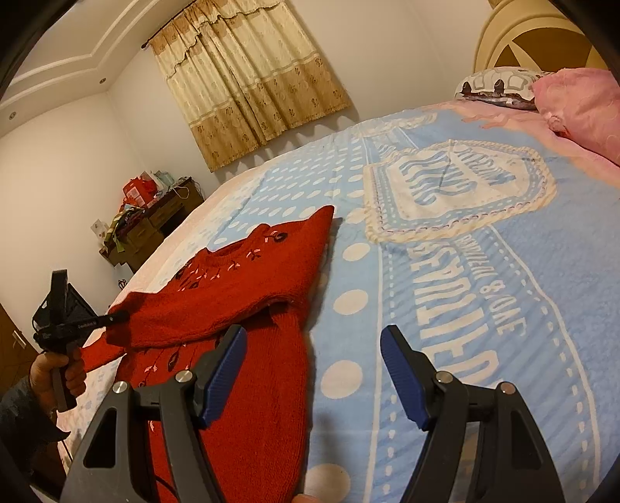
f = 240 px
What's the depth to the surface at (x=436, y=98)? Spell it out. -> One hundred forty-two centimetres
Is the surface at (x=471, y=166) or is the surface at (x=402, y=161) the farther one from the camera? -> The surface at (x=402, y=161)
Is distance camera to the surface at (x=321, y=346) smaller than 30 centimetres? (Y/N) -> Y
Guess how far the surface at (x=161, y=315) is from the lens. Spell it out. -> Twenty-eight centimetres
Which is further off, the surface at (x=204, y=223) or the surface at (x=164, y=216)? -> The surface at (x=164, y=216)
